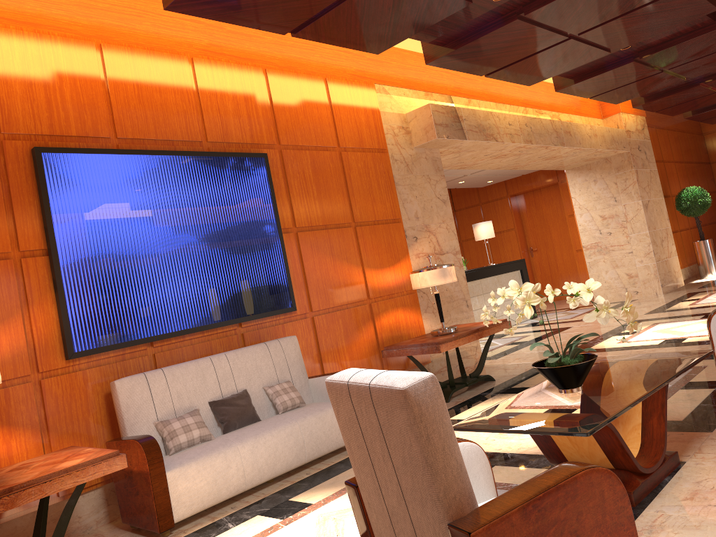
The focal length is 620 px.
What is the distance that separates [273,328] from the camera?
538cm

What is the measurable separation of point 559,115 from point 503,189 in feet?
14.8

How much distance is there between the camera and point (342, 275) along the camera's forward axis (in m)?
6.11

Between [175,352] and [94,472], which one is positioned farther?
[175,352]

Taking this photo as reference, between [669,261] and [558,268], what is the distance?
2884mm

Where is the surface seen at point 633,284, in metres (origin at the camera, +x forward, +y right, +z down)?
(11.79, 5.25, 0.78)

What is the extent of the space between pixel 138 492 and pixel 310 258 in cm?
265

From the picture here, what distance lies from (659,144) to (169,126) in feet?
40.4

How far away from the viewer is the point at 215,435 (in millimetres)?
4410

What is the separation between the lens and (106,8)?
4858mm

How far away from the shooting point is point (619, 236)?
11.9 metres

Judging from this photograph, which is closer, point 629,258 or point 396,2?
point 396,2

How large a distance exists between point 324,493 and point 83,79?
134 inches

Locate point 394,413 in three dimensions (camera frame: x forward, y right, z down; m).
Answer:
(1.71, 0.10, 0.47)

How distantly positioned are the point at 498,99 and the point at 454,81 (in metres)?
1.09

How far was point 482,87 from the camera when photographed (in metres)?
8.84

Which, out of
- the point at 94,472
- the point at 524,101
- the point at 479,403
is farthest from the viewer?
the point at 524,101

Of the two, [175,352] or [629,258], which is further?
[629,258]

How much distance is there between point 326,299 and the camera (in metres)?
5.89

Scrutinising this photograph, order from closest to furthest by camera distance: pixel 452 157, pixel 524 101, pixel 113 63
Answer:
pixel 113 63
pixel 452 157
pixel 524 101

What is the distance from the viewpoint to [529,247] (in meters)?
15.0

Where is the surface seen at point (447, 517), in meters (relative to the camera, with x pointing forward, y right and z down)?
(1.64, 0.24, 0.73)

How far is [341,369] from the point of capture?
586cm
